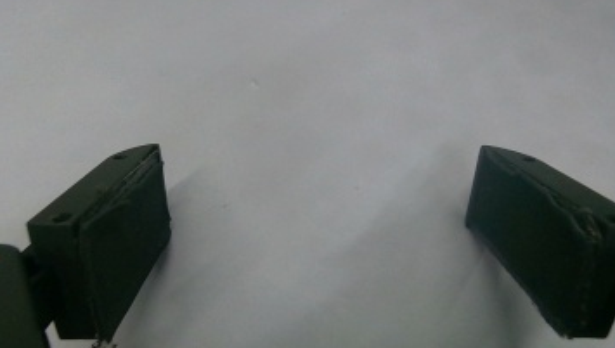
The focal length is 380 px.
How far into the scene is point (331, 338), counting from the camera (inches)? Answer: 4 in.
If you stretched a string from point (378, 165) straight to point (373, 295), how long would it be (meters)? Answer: 0.04 m.
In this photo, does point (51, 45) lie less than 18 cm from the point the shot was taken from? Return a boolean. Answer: True
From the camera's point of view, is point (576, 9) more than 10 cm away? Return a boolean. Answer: True
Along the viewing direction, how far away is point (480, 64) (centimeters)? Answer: 13 cm.
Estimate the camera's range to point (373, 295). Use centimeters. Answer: 10 cm.
